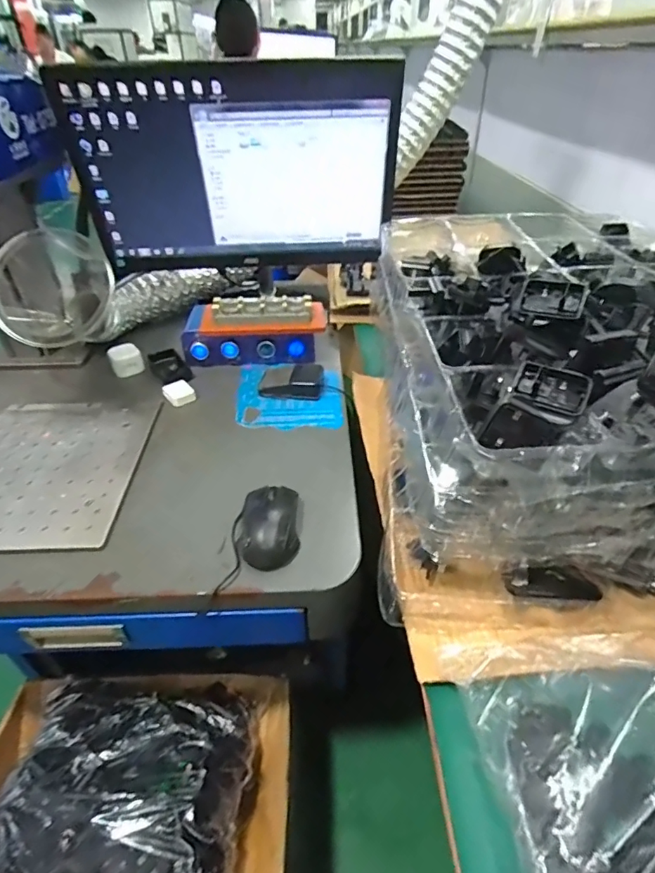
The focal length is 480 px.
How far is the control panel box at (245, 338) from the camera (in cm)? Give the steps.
Edges: (181, 337), (327, 329)
Physical size ≈ 24.9 cm
Size in the image = √((327 − 181)² + (337 − 329)²) = 146 px
Depth = focal length × physical size ÷ size in the image = 480 × 24.9 ÷ 146 = 81.9 cm
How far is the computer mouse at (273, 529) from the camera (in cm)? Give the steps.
Edges: (268, 486), (268, 572)
Physical size ≈ 9.5 cm
Size in the image = 572 − 486 = 86 px
Depth = focal length × physical size ÷ size in the image = 480 × 9.5 ÷ 86 = 53.0 cm
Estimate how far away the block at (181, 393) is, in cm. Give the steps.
Edges: (164, 398), (193, 388)
Physical size ≈ 4.8 cm
Size in the image = √((193 − 164)² + (398 − 388)²) = 31 px
Depth = focal length × physical size ÷ size in the image = 480 × 4.8 ÷ 31 = 74.3 cm
